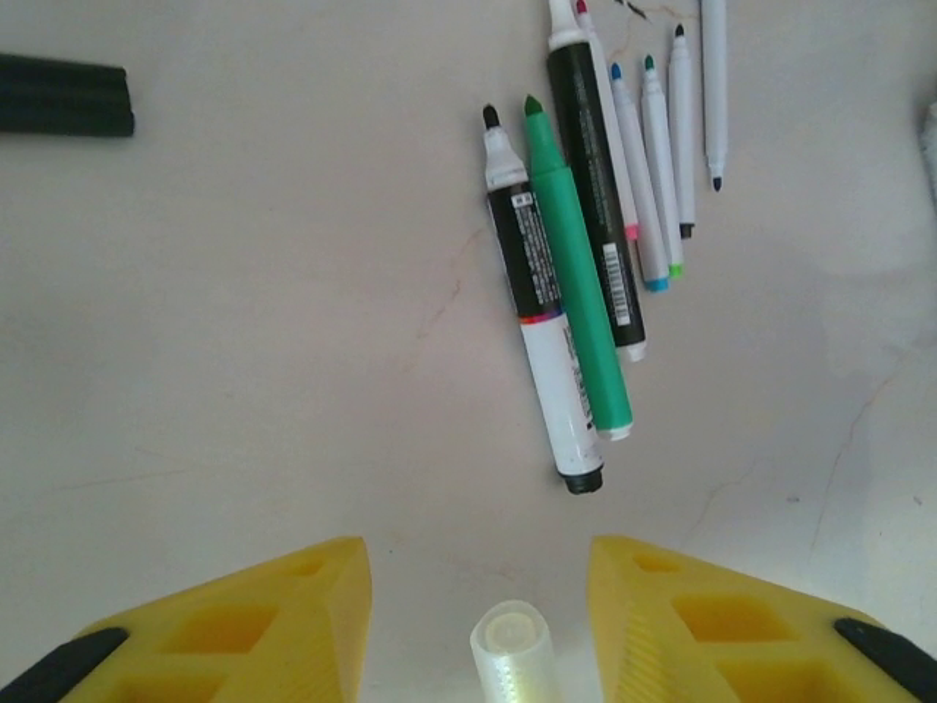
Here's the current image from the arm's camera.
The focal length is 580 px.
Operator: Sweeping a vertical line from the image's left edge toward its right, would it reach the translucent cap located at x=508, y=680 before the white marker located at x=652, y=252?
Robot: yes
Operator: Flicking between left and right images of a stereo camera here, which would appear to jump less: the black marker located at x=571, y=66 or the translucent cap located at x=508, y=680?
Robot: the black marker
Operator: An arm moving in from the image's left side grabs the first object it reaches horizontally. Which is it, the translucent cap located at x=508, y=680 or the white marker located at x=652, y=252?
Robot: the translucent cap
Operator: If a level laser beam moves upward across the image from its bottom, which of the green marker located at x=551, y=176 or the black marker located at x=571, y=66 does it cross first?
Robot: the green marker
